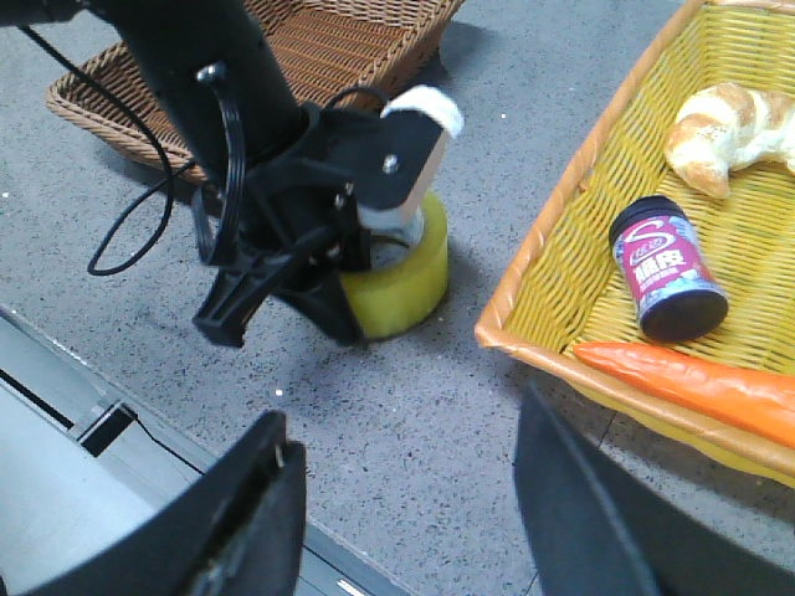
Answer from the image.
> How far must the end effector move forward until its tips are level with the yellow basket at <562, 297>, in centimetres?
23.8 cm
> How far is it from the fingertips to the small can at <680, 301>, in centimetres?
26.6 cm
> What left-right shift would put the TCP in line with the yellow basket at <562, 297>, in centimetres?
9.5 cm right
